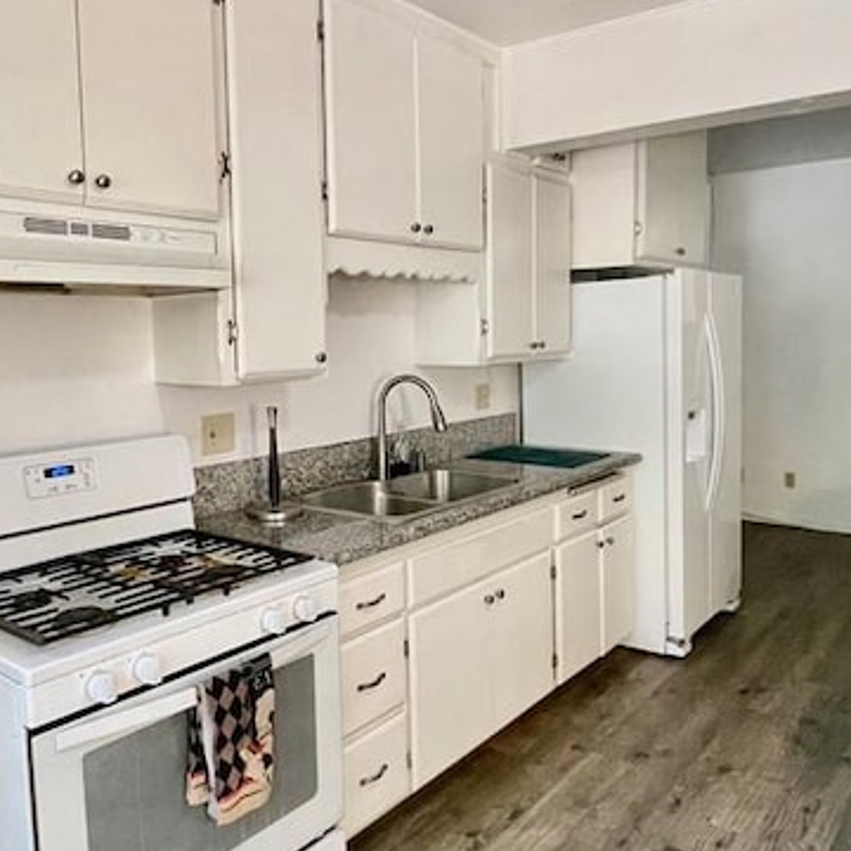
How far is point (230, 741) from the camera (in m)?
1.749
